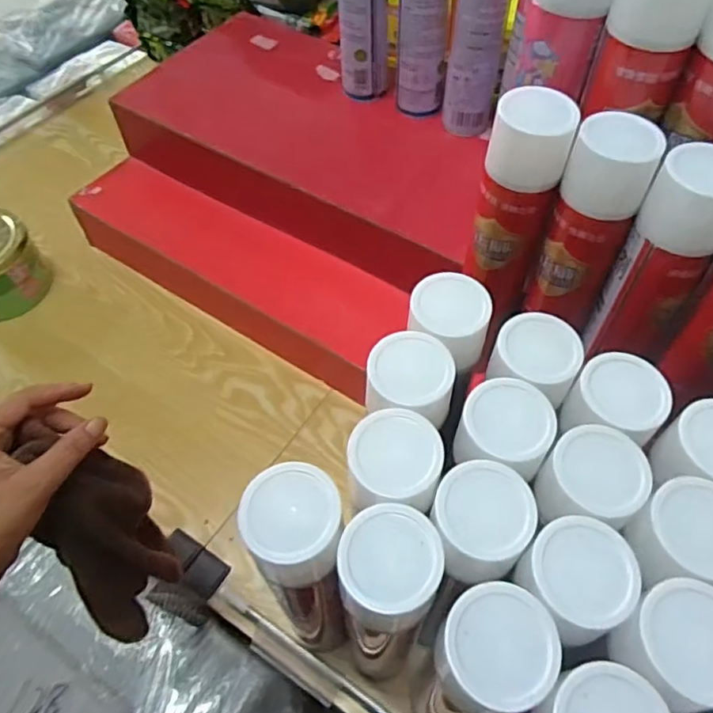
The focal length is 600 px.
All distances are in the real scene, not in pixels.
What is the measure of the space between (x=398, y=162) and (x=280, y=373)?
34.5 centimetres

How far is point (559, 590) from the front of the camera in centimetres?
35.0

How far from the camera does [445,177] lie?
2.740 ft

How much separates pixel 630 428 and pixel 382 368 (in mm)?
177

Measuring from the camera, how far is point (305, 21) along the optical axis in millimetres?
969

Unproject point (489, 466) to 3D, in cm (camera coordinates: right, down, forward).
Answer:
(8.7, 7.0, 38.6)

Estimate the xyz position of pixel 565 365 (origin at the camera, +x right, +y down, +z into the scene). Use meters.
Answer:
(0.155, 0.006, 0.433)

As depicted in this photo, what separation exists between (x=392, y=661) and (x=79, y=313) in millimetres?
677

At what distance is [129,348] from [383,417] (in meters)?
0.61

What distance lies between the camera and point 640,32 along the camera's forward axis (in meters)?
0.41

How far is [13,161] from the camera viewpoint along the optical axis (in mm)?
1127

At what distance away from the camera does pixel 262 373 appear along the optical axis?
2.805 feet

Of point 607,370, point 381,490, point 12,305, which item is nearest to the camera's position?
point 381,490

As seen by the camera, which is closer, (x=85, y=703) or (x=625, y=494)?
(x=625, y=494)

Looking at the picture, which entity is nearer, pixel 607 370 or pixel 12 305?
pixel 607 370

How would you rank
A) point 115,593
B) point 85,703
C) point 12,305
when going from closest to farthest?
point 115,593 < point 85,703 < point 12,305

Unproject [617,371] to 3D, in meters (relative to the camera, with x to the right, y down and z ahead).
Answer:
(0.191, 0.010, 0.425)

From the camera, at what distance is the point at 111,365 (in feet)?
2.90

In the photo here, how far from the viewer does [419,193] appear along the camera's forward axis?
818 millimetres

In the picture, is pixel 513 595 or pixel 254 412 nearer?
pixel 513 595

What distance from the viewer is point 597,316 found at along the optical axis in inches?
21.46

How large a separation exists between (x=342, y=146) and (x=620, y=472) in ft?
2.04

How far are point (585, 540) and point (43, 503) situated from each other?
339 mm
